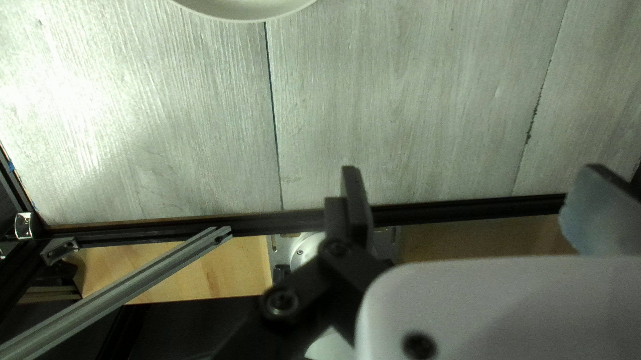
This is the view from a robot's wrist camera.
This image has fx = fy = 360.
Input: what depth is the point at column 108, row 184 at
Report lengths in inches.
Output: approximately 17.5 inches
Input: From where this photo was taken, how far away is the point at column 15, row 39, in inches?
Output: approximately 13.9 inches
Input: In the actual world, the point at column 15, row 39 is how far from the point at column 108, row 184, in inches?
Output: approximately 6.9 inches
